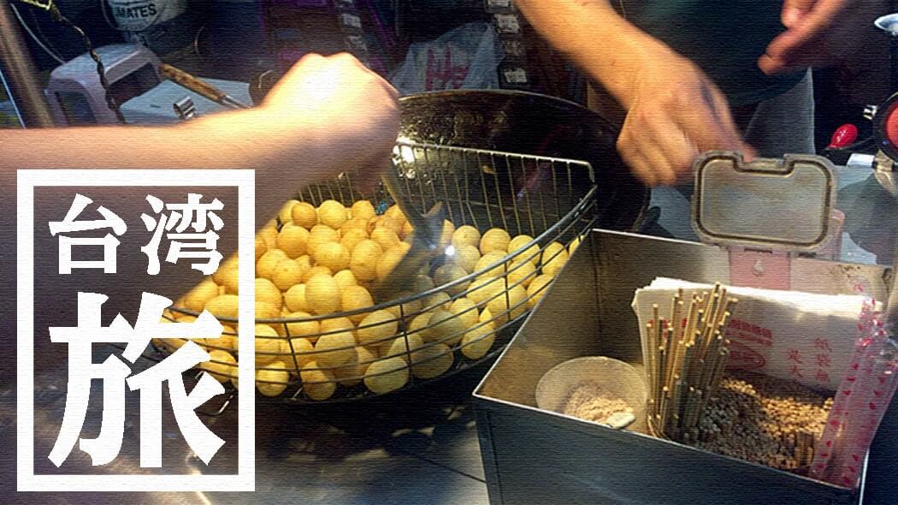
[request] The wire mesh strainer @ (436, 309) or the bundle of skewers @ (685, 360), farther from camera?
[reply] The wire mesh strainer
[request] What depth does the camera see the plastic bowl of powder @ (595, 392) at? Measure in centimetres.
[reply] 78.3 centimetres
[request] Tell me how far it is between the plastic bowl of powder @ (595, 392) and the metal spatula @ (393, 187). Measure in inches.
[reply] 12.1 inches
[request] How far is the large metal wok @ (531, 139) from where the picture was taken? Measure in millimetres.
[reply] 1014 millimetres
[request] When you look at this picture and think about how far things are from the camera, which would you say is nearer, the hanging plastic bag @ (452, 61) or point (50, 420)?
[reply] Point (50, 420)
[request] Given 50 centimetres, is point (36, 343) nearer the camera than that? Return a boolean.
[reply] False
